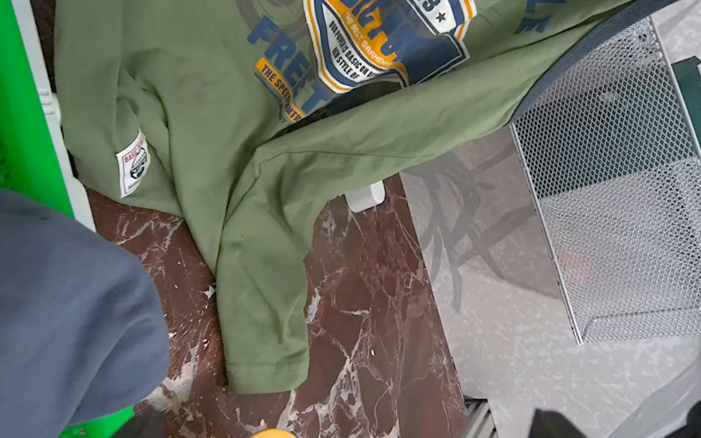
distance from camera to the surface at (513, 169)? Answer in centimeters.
68 cm

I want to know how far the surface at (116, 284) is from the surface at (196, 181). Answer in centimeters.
19 cm

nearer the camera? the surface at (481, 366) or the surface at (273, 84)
The surface at (273, 84)

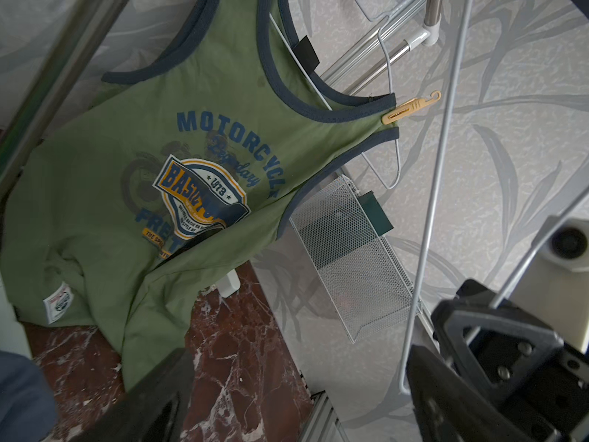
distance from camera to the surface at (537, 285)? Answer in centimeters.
19 cm

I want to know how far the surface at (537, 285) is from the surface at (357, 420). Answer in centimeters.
70 cm

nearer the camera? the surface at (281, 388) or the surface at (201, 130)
The surface at (201, 130)

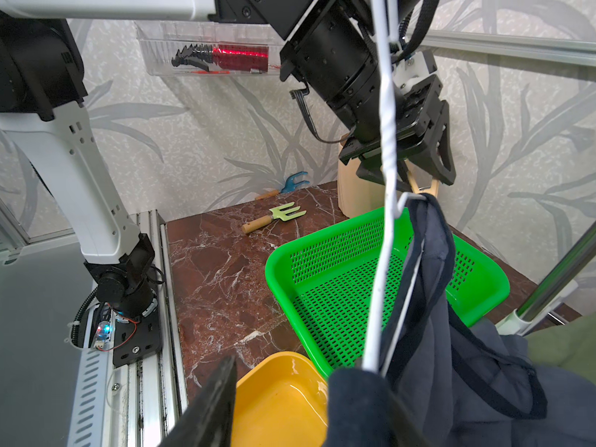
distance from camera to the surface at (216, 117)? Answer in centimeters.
66 cm

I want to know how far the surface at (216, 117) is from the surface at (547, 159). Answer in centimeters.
74 cm

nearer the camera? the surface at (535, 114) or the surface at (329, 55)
The surface at (329, 55)

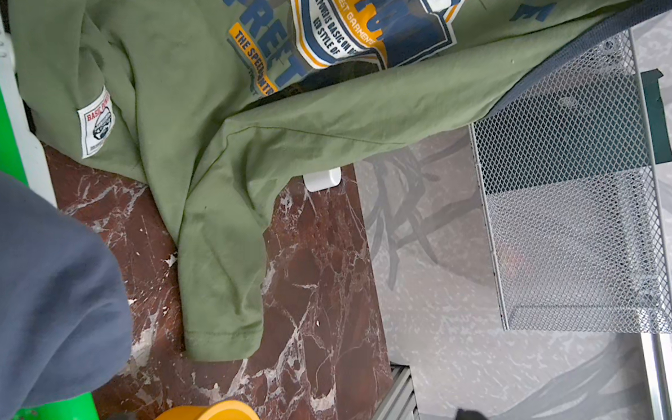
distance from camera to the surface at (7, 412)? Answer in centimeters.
11 cm

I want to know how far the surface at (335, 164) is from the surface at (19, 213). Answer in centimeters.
26 cm

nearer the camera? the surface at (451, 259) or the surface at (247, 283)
The surface at (247, 283)

